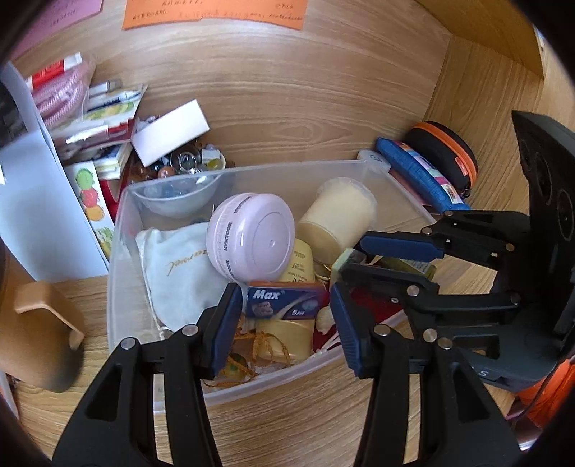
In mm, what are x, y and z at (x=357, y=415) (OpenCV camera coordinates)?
(54, 142, 120)

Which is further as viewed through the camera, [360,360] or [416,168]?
[416,168]

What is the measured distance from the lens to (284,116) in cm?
27.1

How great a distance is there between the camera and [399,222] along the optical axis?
21.4cm

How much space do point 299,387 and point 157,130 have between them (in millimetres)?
241

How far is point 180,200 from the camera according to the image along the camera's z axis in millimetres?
178

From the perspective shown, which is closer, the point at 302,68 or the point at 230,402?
the point at 230,402

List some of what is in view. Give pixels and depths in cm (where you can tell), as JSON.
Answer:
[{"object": "wooden desk", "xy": [305, 108], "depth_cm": 27.3}, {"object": "white cloth pouch", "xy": [180, 272], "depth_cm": 13.6}, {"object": "pale yellow cup", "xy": [335, 219], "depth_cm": 17.9}, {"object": "pink round case", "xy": [252, 241], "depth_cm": 12.3}, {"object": "clear plastic bin", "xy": [133, 293]}, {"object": "white box", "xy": [170, 131], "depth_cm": 16.2}]

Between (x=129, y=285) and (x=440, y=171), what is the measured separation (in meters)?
0.434

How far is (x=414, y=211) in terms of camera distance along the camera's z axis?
0.190 metres

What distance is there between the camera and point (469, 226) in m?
0.115

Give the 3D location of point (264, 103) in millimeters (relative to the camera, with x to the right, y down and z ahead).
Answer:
(-29, -164, 247)

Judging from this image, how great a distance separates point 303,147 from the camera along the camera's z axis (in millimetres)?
321

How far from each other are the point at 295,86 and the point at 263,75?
47mm

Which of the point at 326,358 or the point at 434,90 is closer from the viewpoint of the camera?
the point at 326,358

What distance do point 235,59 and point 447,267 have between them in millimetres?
378

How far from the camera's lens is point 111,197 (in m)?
0.141

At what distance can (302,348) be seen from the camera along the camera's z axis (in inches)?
5.16
